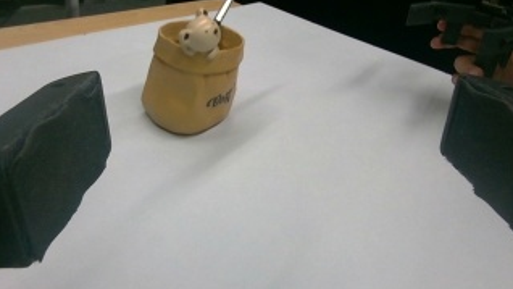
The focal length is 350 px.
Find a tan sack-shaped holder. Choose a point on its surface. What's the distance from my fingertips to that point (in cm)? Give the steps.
Where the fingertips would meet: pixel (281, 106), depth ≈ 11.2 cm
Tan sack-shaped holder: pixel (194, 83), depth ≈ 27.7 cm
Forward = object depth - fingertip depth = 27.7 - 11.2 = 16.5 cm
Right of the fingertips ≈ -5.4 cm
Down from the fingertips ≈ -1.6 cm
Straight-line distance = √(forward² + right² + down²) = √(16.5² + (-5.4)² + (-1.6)²) = 17.4 cm
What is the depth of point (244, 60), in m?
0.47
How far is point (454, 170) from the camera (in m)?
0.34
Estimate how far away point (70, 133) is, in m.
0.07
